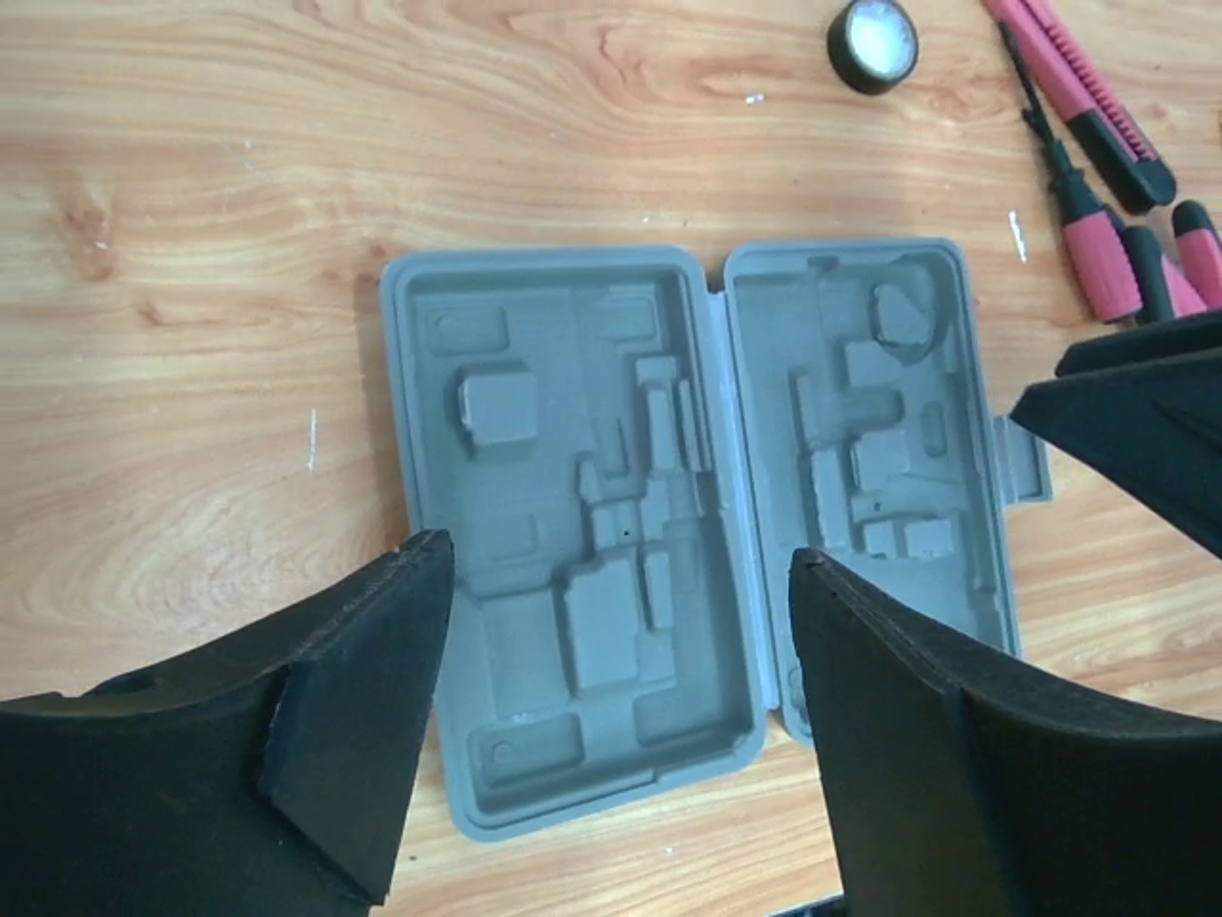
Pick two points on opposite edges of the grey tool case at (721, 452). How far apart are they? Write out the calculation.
Real size ≈ 19.0 cm
Opposite edges: (695, 260), (762, 744)
Size in the image = √((762 − 695)² + (744 − 260)²) = 489 px
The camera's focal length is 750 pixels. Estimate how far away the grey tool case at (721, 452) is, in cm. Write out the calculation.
Depth = focal length × real size / size in the image = 750 × 19.0 / 489 = 29.1 cm
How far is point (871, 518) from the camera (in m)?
0.320
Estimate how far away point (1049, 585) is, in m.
0.369
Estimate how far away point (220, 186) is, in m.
0.258
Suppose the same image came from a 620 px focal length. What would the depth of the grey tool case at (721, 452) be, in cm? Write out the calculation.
Depth = focal length × real size / size in the image = 620 × 19.0 / 489 = 24.1 cm
